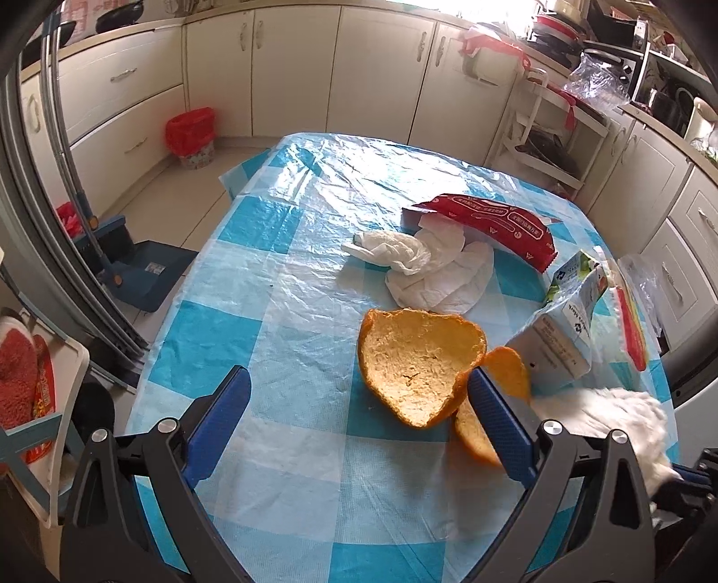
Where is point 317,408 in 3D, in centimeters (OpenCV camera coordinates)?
(-2.0, 5.9, 13.0)

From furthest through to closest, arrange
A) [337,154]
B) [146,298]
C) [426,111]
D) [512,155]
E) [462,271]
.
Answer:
[426,111] → [512,155] → [146,298] → [337,154] → [462,271]

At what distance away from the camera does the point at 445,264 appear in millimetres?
194

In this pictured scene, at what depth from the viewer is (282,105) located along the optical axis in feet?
3.298

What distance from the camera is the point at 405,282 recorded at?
18.3cm

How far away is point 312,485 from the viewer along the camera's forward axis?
0.104 m

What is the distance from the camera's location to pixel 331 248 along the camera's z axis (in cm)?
20.1

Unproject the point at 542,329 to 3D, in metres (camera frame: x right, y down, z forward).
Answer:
(0.101, 0.021, 0.125)

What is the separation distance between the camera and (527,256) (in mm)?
220

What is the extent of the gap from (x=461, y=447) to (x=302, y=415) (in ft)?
0.283

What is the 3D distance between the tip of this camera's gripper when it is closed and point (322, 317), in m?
0.044

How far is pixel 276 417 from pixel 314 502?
1.84 inches

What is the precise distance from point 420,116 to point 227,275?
1.148 meters

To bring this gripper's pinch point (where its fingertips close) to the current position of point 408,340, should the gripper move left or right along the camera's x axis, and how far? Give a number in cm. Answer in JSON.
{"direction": "right", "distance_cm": 2.6}

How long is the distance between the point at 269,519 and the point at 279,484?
2.0 cm

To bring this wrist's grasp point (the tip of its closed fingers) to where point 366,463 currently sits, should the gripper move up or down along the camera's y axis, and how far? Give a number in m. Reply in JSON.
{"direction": "down", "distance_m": 0.048}

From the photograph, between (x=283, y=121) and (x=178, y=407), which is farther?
(x=283, y=121)

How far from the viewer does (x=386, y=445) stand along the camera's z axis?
0.122 meters

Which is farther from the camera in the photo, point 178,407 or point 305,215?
point 305,215

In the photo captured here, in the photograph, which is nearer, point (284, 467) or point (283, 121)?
point (284, 467)

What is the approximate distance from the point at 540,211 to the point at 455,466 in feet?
1.117

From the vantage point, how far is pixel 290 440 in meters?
0.117

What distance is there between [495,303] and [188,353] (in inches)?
8.32

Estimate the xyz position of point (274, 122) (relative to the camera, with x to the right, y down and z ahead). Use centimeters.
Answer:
(-38.2, -78.7, 107.4)

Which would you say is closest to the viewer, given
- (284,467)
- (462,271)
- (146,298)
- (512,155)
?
(284,467)

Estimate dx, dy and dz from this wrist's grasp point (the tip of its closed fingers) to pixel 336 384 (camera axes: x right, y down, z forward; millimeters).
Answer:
(-11, 14, 9)

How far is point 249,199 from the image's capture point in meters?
0.223
